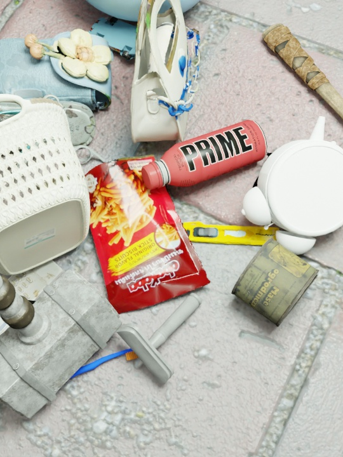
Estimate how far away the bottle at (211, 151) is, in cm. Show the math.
Opposite edges: (142, 178), (264, 137)
Actual size across the view ≈ 18.0 cm
Apparent size = sqrt((264 - 142)^2 + (178 - 137)^2) = 129 px
Focal length ≈ 580 px
Distance = focal length * actual size / apparent size = 580 * 18.0 / 129 = 80.9 cm
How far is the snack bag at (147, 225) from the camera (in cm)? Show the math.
Opposite edges: (112, 161), (164, 301)
Actual size across the view ≈ 21.0 cm
Apparent size = sqrt((164 - 112)^2 + (301 - 161)^2) = 149 px
Distance = focal length * actual size / apparent size = 580 * 21.0 / 149 = 81.7 cm
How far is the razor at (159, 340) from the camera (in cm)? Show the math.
Opposite edges: (131, 350), (198, 297)
Actual size across the view ≈ 11.1 cm
Apparent size = sqrt((198 - 131)^2 + (350 - 297)^2) = 85 px
Distance = focal length * actual size / apparent size = 580 * 11.1 / 85 = 75.7 cm
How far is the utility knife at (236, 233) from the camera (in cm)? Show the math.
Opposite edges: (184, 228), (274, 234)
Actual size across the view ≈ 12.7 cm
Apparent size = sqrt((274 - 184)^2 + (234 - 228)^2) = 90 px
Distance = focal length * actual size / apparent size = 580 * 12.7 / 90 = 81.8 cm
